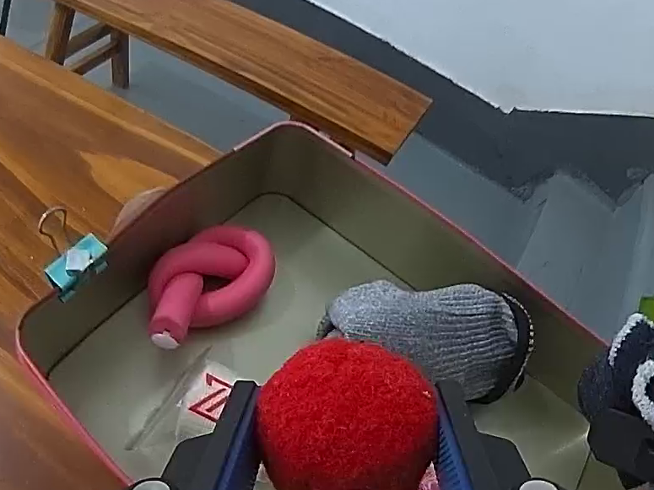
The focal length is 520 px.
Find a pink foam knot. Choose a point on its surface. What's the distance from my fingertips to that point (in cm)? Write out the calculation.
Where the fingertips would meet: pixel (345, 395), depth ≈ 13.1 cm
Pink foam knot: pixel (211, 282), depth ≈ 24.5 cm
Ahead = object depth - fingertip depth = 24.5 - 13.1 = 11.4 cm
Right of the fingertips ≈ -6.5 cm
Down from the fingertips ≈ -2.4 cm
Straight-line distance = √(ahead² + right² + down²) = √(11.4² + (-6.5)² + (-2.4)²) = 13.3 cm
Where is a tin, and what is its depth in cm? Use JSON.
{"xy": [202, 181], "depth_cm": 22.5}
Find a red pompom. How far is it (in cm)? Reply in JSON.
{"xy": [343, 427], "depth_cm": 9.7}
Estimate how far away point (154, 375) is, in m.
0.22
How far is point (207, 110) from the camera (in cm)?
143.9
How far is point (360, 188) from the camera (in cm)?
26.2
